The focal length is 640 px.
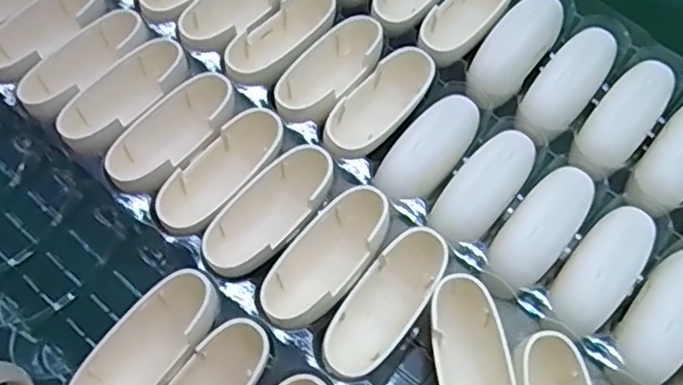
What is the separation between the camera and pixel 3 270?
28.3cm

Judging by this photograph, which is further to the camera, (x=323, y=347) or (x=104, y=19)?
(x=104, y=19)

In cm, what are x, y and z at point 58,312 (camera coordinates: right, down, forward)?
(-12.2, 5.2, 27.7)

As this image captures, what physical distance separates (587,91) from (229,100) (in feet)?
0.582

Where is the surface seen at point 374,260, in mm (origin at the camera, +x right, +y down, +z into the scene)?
(14, 28, 268)

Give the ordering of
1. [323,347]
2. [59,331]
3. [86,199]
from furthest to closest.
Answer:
[86,199], [59,331], [323,347]

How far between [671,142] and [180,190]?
0.747 ft

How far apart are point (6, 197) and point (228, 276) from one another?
0.124 meters

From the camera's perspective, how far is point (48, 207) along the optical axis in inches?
11.92

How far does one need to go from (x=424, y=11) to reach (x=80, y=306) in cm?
21.7

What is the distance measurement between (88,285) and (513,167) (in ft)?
0.645

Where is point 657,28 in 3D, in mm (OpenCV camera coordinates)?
(210, -109, 427)

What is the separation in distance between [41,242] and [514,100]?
9.32 inches

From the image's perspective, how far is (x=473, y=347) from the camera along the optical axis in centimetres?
26.1

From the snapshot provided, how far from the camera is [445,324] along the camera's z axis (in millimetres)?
262

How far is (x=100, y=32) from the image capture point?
31.6cm

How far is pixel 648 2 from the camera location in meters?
0.425

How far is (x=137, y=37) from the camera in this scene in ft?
1.032

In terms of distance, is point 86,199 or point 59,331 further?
point 86,199

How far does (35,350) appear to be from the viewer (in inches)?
10.67

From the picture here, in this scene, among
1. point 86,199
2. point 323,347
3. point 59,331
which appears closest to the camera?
point 323,347

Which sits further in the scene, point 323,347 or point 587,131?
point 587,131

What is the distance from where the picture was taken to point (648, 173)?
298mm
